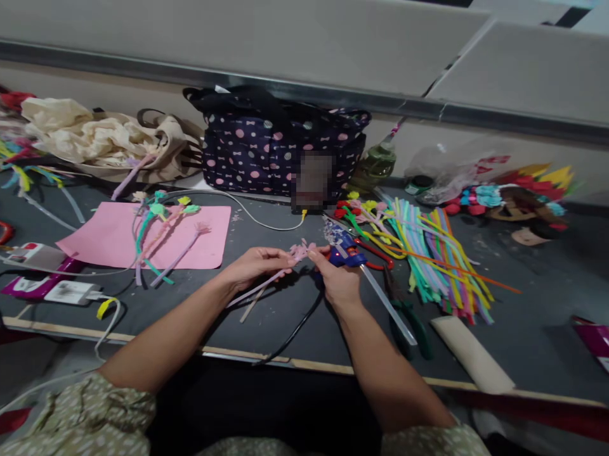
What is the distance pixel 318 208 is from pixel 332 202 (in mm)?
45

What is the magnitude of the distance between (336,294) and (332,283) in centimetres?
2.2

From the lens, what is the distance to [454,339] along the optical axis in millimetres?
363

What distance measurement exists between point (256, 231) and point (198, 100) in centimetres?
36.3

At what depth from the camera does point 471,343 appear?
0.358 m

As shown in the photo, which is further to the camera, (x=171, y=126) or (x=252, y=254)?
(x=171, y=126)

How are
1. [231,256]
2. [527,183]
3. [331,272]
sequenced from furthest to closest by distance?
[527,183], [231,256], [331,272]

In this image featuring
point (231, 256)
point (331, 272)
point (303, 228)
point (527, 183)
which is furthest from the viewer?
point (527, 183)

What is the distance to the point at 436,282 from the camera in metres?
0.424

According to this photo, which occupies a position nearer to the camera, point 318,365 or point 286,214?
point 318,365

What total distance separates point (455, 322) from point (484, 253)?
0.293 meters

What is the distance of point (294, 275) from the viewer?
0.395m

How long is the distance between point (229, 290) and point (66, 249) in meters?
0.318

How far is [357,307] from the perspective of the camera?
0.303 m

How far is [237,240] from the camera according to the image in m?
0.423

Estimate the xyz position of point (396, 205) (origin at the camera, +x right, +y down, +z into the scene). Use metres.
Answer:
(0.238, -0.078, 0.567)

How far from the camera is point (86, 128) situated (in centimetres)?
39.2

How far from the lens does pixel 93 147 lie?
384 mm

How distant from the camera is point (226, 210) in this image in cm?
47.1

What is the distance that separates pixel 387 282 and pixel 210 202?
0.465 m

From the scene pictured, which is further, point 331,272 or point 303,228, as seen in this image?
point 303,228

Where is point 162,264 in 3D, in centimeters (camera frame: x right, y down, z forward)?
(-27.2, 9.4, 35.1)

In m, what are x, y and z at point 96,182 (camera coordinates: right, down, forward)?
(-0.544, -0.158, 0.457)
